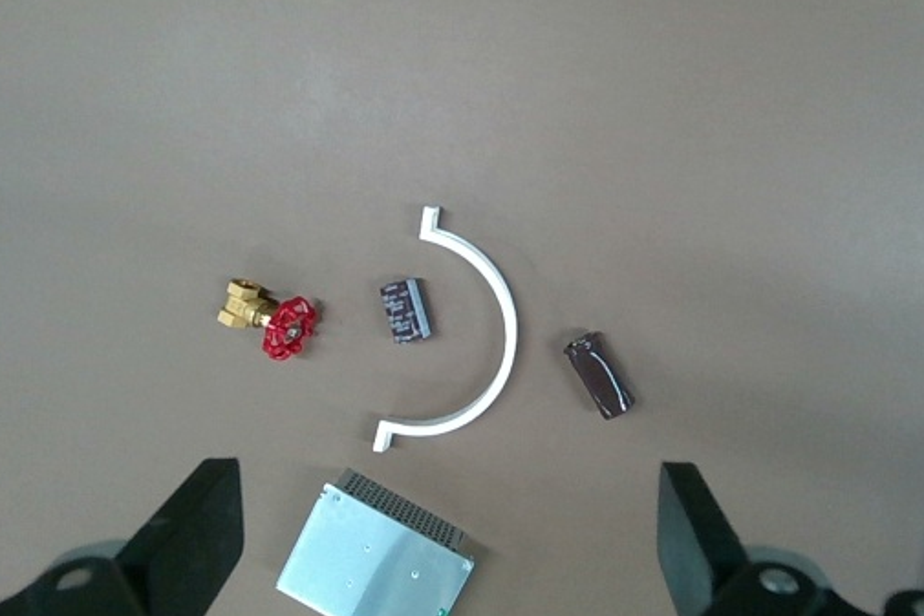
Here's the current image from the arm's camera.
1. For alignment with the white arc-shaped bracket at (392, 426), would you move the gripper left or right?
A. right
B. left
B. left
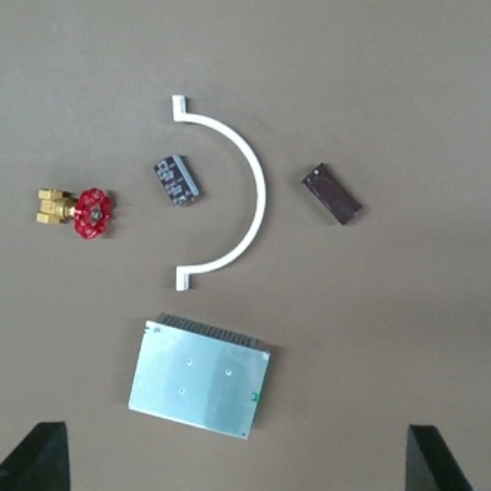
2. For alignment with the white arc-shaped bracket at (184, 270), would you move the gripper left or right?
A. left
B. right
A. left
